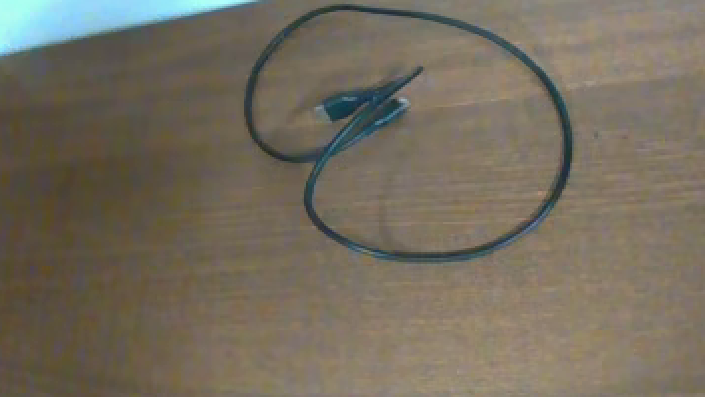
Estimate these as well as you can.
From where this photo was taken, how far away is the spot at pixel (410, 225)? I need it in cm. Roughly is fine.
About 52 cm
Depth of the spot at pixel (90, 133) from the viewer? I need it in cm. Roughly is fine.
About 70 cm
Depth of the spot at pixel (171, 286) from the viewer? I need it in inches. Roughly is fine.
About 23 in
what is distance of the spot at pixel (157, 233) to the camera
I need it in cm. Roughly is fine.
About 62 cm
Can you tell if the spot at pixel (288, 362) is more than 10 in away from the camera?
Yes
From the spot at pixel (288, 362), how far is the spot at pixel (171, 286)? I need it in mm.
About 142 mm
